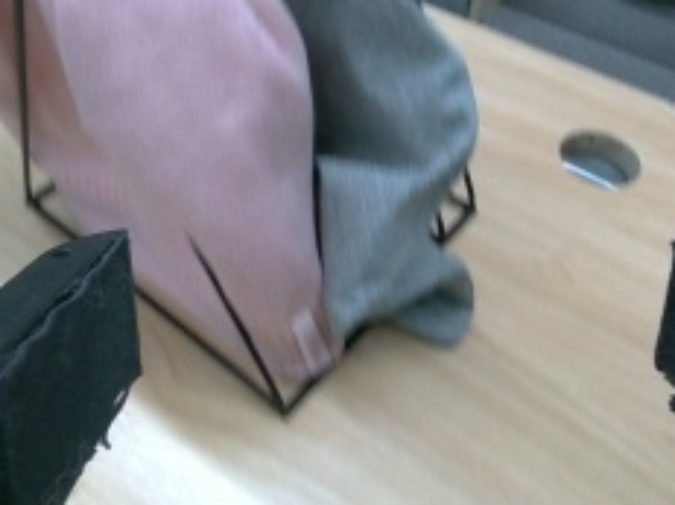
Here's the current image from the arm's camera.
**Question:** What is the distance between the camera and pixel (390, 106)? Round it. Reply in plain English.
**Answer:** The range from the camera to pixel (390, 106) is 0.24 meters.

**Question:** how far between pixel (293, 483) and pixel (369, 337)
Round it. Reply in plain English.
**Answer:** Straight-line distance, pixel (293, 483) to pixel (369, 337): 0.08 meters.

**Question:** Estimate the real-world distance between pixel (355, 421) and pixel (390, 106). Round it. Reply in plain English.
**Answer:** Measured in 3D, the distance from pixel (355, 421) to pixel (390, 106) is 0.14 meters.

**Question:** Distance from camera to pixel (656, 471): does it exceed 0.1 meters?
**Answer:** yes

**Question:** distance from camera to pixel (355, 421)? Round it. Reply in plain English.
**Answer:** Pixel (355, 421) appears at a camera distance of 0.28 meters.

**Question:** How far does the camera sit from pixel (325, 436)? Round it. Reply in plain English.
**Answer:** Along the camera's viewing axis, pixel (325, 436) is 0.27 meters out.

